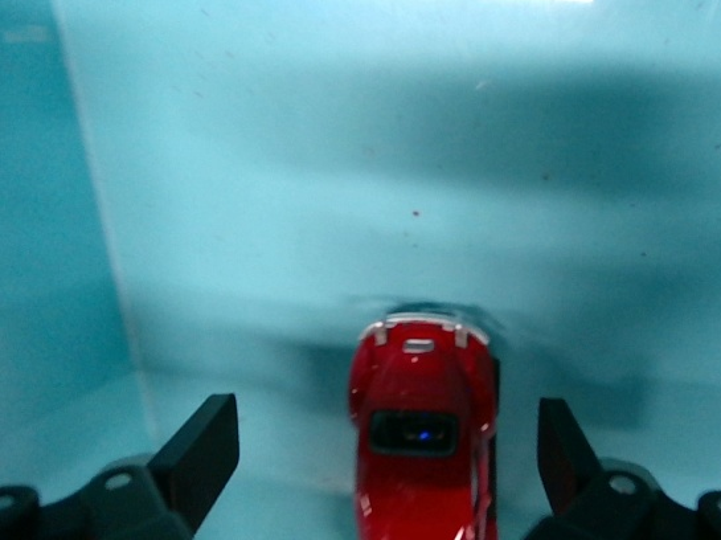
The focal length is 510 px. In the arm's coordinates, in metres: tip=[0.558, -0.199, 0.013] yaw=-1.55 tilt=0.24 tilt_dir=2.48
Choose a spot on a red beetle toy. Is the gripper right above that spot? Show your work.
Red beetle toy: at (421, 434)
Going straight down, the gripper lands at: (392, 410)
Error right in the picture ≈ 0.013 m
Error up in the picture ≈ 0.012 m (measured in the arm's xy plane; from this camera angle, the point appears below the landing spot)
Picture right, in the arm's axes = (cos(yaw), sin(yaw)) = (cos(-1.55), sin(-1.55)) = (0.021, -1.000)
Picture up, in the arm's axes = (-sin(yaw), cos(yaw)) = (1.000, 0.021)
Move = error right × picture right + error up × picture up = 0.013 × (0.021, -1.000) + 0.012 × (1.000, 0.021) = (0.012, -0.013) m
Goal = tip + move = (0.558, -0.199) + (0.012, -0.013) = (0.570, -0.212) m
Length of the move = √(0.012² + (-0.013)²) = 0.018 m
Lined up (within 0.02 m)? 0.018 < 0.02, so yes
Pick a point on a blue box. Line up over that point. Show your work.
Blue box: at (463, 170)
Going straight down, the gripper lands at: (392, 410)
Error right in the picture ≈ 0.022 m
Error up in the picture ≈ 0.077 m
Picture right, in the arm's axes = (cos(yaw), sin(yaw)) = (cos(-1.55), sin(-1.55)) = (0.021, -1.000)
Picture up, in the arm's axes = (-sin(yaw), cos(yaw)) = (1.000, 0.021)
Move = error right × picture right + error up × picture up = 0.022 × (0.021, -1.000) + 0.077 × (1.000, 0.021) = (0.077, -0.020) m
Goal = tip + move = (0.558, -0.199) + (0.077, -0.020) = (0.635, -0.219) m
Length of the move = √(0.077² + (-0.020)²) = 0.080 m
Lined up to begin with (within 0.02 m)? 0.080 ≥ 0.02, so no
